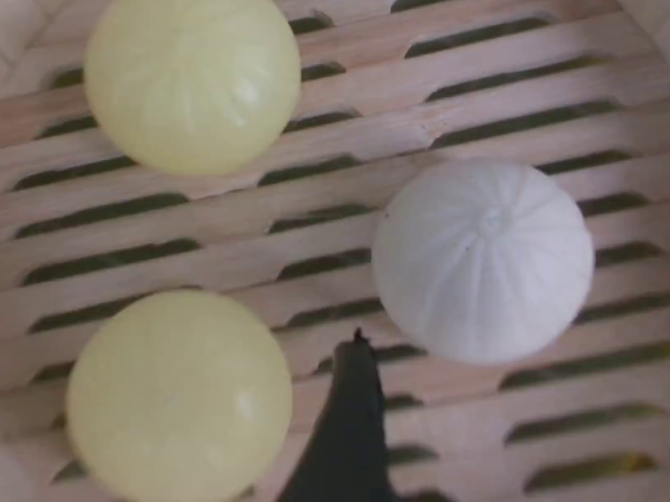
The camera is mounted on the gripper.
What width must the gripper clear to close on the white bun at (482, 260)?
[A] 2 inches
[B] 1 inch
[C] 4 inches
[A] 2 inches

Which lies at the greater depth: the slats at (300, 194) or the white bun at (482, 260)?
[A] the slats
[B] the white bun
[A] the slats

